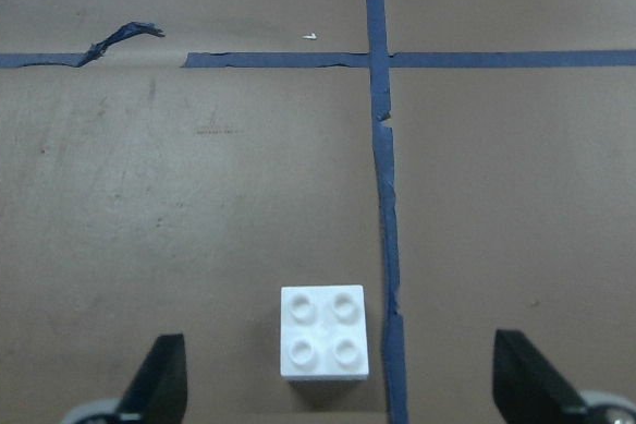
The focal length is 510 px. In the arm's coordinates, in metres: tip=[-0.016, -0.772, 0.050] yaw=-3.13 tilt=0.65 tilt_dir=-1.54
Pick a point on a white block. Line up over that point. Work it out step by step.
White block: pixel (322, 317)
Spot straight below the gripper: (335, 358)
Gap right in the picture ~ -0.004 m
Gap up in the picture ~ 0.014 m
Picture right, in the arm's axes = (cos(yaw), sin(yaw)) = (cos(-3.13), sin(-3.13)) = (-1.000, -0.012)
Picture up, in the arm's axes = (-sin(yaw), cos(yaw)) = (0.012, -1.000)
Move = gap right * picture right + gap up * picture up = -0.004 * (-1.000, -0.012) + 0.014 * (0.012, -1.000) = (0.004, -0.014) m
Target = tip + move = (-0.016, -0.772) + (0.004, -0.014) = (-0.012, -0.786) m
Length of the move = sqrt(0.004**2 + (-0.014)**2) = 0.015 m
Lined up before moving (within 0.02 m)? 0.015 < 0.02, so yes
